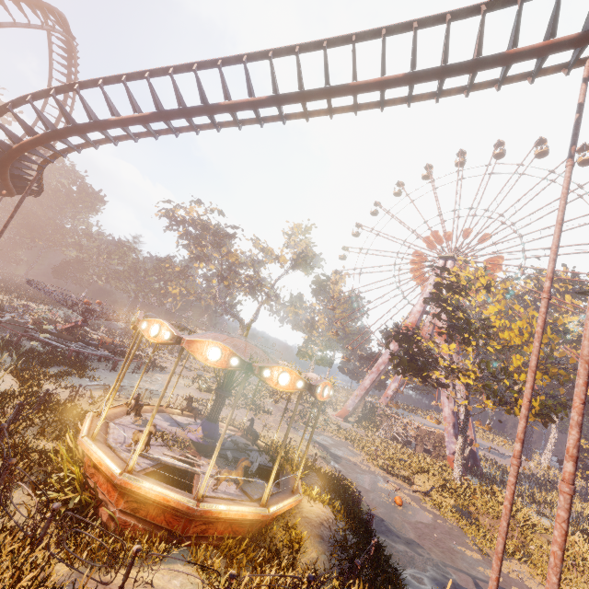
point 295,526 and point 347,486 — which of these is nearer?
point 295,526

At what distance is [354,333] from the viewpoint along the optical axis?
7812cm

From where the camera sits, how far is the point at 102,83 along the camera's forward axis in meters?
10.7

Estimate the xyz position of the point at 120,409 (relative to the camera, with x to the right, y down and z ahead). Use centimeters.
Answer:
(-677, 449, 1144)

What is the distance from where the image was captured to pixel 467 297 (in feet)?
85.4

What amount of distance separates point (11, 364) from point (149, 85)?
51.3 ft

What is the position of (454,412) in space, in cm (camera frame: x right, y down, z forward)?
(1813, 1343, 3344)

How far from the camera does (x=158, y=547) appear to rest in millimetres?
7152

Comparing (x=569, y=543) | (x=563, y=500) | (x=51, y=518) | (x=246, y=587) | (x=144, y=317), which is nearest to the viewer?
(x=563, y=500)

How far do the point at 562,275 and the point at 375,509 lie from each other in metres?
62.9

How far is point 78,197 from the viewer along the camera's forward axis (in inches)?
2731

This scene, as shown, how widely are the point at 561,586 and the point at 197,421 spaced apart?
19121mm

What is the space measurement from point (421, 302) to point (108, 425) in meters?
40.7

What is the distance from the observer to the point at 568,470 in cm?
469

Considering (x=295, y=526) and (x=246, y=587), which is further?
(x=295, y=526)

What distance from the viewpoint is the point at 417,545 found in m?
13.6

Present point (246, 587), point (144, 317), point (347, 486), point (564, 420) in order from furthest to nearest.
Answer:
point (564, 420) → point (347, 486) → point (144, 317) → point (246, 587)

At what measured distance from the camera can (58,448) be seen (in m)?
9.45

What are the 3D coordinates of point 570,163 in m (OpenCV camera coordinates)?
(7.62, -3.63, 8.14)

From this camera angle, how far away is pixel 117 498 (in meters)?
7.52

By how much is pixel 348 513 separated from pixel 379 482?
11.0 m

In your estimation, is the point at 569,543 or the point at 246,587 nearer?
the point at 246,587

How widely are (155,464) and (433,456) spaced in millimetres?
36208
